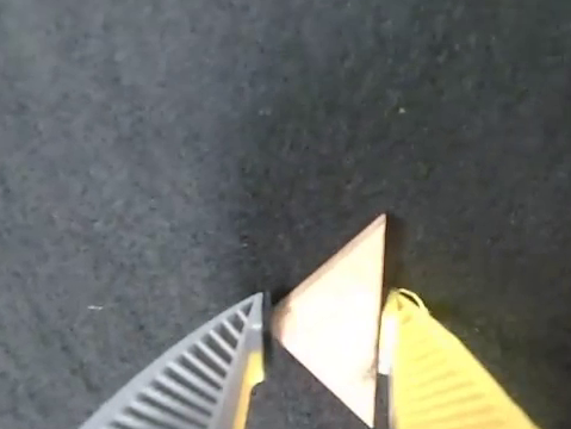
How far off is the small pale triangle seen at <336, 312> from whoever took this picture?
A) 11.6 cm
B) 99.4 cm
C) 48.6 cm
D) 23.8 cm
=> A
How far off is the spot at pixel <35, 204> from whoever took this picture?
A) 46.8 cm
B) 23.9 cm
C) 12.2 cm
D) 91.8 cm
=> C
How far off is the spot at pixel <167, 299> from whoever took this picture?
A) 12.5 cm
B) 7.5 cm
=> A
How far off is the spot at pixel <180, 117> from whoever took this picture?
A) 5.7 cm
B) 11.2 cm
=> B
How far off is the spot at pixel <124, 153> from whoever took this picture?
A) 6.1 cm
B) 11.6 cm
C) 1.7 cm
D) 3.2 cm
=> B
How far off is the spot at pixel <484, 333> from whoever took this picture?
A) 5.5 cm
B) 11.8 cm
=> B
